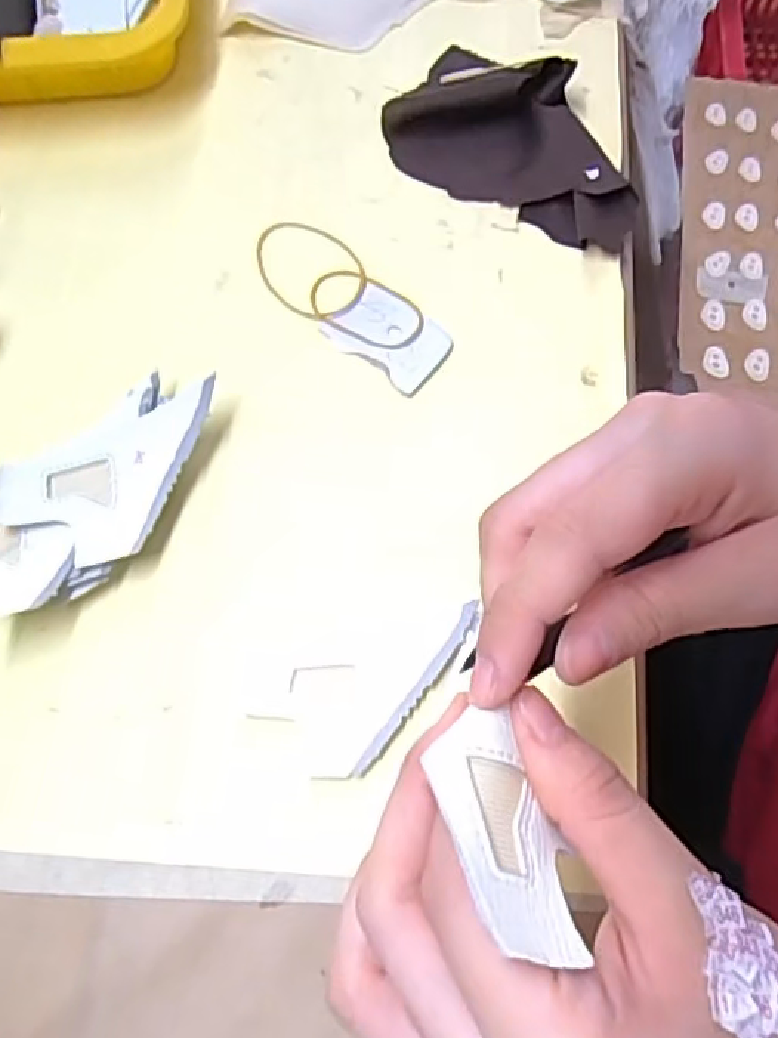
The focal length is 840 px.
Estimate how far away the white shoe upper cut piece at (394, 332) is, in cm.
36.9
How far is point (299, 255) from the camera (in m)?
0.380
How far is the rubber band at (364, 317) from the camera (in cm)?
37.4
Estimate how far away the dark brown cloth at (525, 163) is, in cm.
40.1
